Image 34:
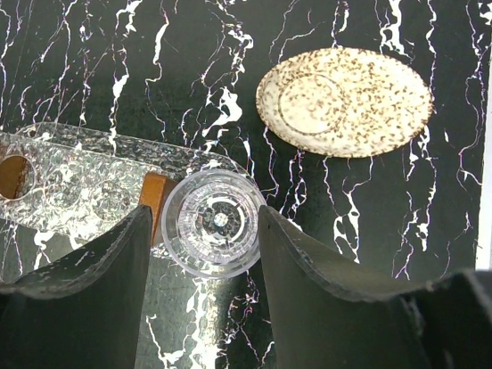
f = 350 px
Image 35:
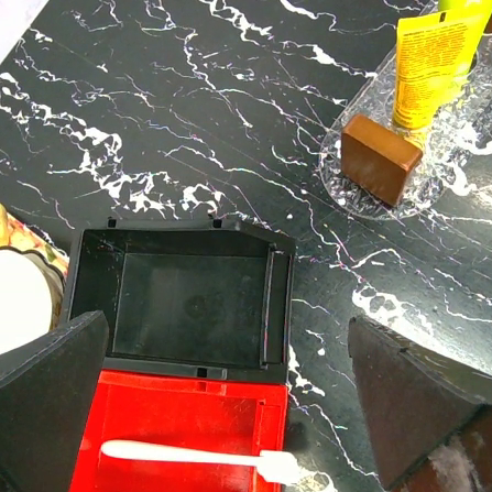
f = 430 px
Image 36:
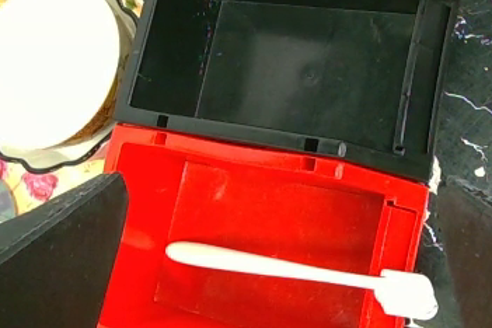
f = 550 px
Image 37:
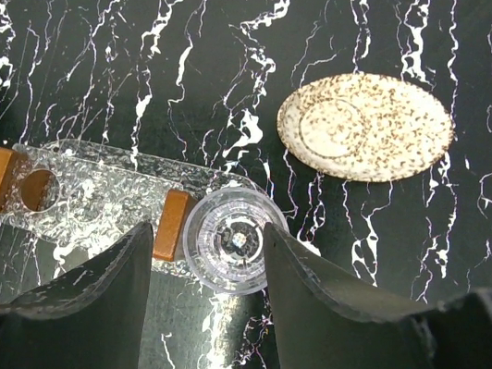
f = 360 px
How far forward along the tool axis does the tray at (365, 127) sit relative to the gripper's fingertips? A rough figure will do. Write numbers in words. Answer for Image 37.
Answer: two hundred six millimetres
